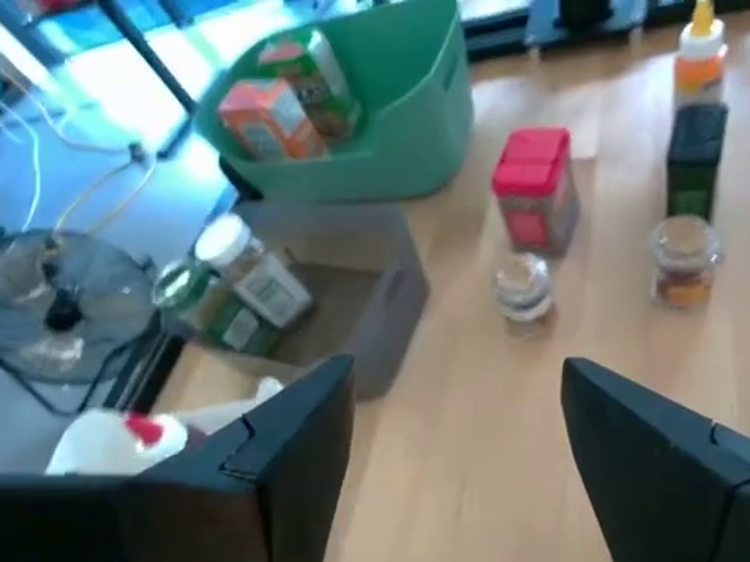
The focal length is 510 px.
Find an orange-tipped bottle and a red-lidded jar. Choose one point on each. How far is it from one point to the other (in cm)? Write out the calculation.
Orange-tipped bottle: pixel (701, 38), depth ~ 36.1 cm
Red-lidded jar: pixel (534, 182), depth ~ 36.0 cm
Gap in the image plane ~ 15.9 cm
Depth gap = 36.1 - 36.0 = 0.1 cm
Straight-line distance = sqrt(gap in the image plane**2 + depth gap**2) = sqrt(15.9**2 + 0.1**2) = 15.9 cm
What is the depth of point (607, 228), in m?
0.414
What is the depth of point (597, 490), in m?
0.090
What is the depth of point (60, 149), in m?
3.322
